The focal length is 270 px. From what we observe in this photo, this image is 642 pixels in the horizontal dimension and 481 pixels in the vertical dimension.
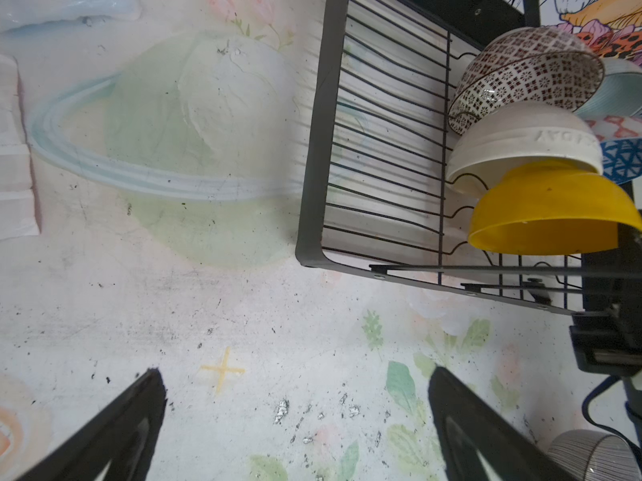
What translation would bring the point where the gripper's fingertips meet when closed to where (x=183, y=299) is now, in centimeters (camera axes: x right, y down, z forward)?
(-9.5, -0.6, 10.1)

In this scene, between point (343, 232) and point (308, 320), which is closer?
point (308, 320)

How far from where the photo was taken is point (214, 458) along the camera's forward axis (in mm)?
199

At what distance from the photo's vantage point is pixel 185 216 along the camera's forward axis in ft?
0.661

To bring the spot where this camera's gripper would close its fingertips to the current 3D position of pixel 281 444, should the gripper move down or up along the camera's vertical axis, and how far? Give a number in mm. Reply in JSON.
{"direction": "down", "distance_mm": 106}

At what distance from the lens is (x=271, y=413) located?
0.721ft

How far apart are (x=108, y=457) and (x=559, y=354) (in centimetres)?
50.2

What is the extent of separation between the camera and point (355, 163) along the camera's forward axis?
0.274 meters

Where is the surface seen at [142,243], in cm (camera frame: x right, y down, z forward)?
(-13.1, 0.2, 18.7)

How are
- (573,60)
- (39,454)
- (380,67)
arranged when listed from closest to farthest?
(39,454) → (573,60) → (380,67)

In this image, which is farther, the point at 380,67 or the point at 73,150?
the point at 380,67

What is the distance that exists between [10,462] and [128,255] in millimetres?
128

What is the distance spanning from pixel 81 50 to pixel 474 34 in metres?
0.389

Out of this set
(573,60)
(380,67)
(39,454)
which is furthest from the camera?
(380,67)

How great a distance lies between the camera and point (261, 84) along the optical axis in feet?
0.779

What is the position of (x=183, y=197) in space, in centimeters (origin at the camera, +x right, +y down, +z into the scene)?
(-10.8, -3.2, 20.2)

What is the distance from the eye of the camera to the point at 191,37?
0.213 m

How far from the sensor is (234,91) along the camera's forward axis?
0.226m

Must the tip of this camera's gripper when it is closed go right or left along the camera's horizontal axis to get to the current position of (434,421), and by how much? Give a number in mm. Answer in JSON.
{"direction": "right", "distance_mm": 49}

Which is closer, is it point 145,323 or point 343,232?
point 145,323

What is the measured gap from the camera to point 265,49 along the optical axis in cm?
24.2

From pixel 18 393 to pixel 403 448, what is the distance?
0.306m

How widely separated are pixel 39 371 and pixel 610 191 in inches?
15.90

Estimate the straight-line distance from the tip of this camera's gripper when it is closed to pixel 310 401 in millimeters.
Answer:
161

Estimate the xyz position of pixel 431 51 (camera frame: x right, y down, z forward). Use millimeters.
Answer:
(126, -204, 317)

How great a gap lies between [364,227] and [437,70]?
20.1cm

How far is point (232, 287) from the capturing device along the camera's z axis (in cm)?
21.3
